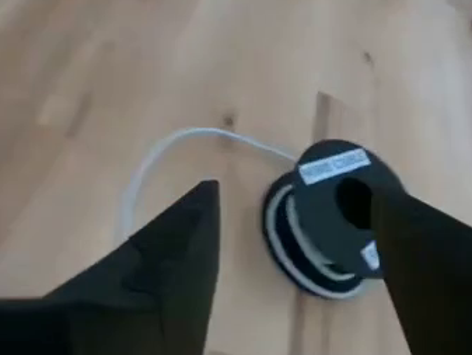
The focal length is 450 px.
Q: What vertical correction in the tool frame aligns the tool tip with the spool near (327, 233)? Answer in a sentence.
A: That's 5.1 cm down, gripper frame.
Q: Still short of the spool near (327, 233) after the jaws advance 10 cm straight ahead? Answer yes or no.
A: No.
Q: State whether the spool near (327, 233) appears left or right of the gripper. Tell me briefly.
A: Right!
